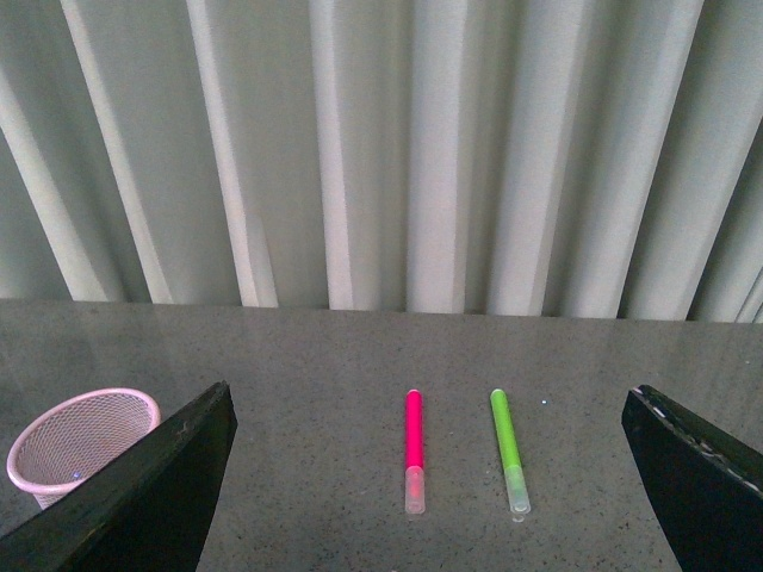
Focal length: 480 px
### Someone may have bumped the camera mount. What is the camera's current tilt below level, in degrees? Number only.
29

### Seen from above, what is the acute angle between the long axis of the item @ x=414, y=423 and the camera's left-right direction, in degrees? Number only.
87

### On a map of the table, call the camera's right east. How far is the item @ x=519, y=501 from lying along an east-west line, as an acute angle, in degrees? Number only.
87

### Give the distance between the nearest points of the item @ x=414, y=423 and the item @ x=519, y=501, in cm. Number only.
6.9

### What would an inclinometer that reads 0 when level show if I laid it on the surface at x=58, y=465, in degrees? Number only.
78

